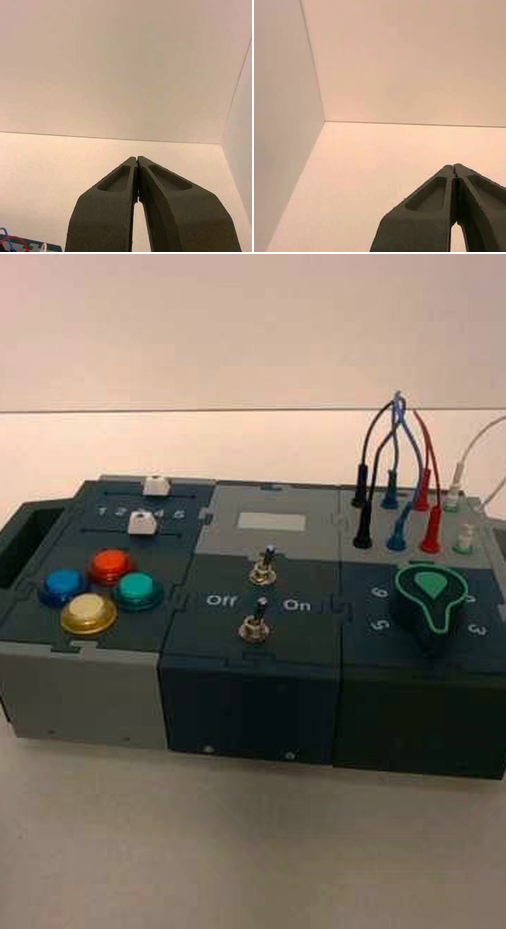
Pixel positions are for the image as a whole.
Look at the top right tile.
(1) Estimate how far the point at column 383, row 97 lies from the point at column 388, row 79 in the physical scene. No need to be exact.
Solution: Roughly 5 cm
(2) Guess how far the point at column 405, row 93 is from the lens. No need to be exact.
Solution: Roughly 66 cm
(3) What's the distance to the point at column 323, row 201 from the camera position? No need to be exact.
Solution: Roughly 57 cm
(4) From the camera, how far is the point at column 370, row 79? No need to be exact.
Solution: Roughly 66 cm
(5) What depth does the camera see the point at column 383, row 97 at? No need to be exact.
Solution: Roughly 68 cm
